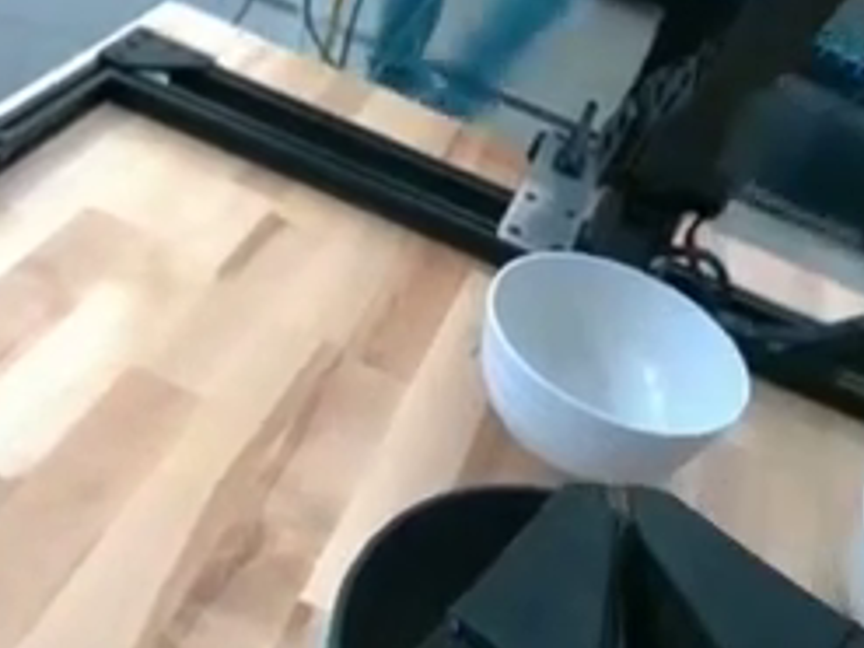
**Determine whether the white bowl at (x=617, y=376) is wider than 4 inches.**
yes

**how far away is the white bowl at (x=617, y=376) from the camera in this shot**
approx. 667 millimeters

